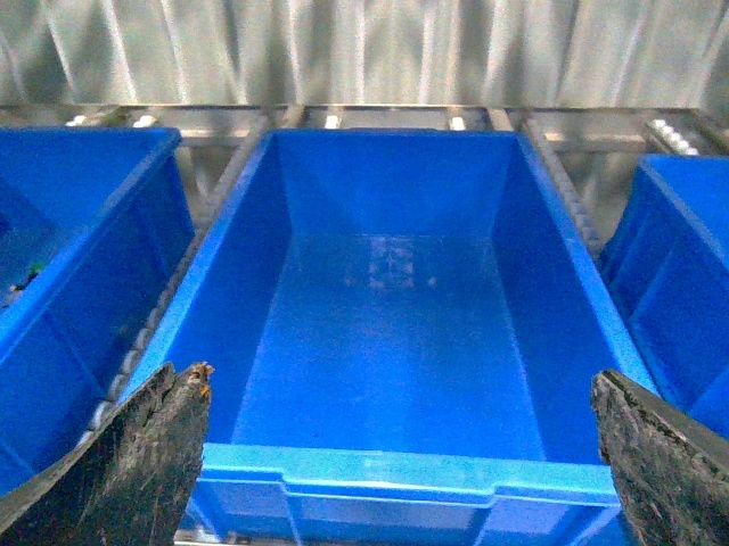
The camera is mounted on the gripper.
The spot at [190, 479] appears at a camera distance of 8 centimeters.
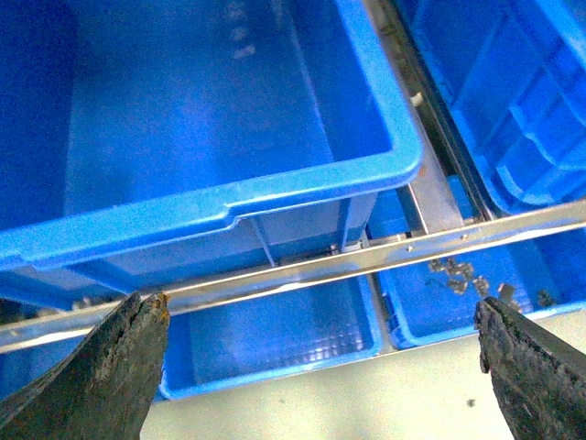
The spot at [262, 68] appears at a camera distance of 48 centimeters.
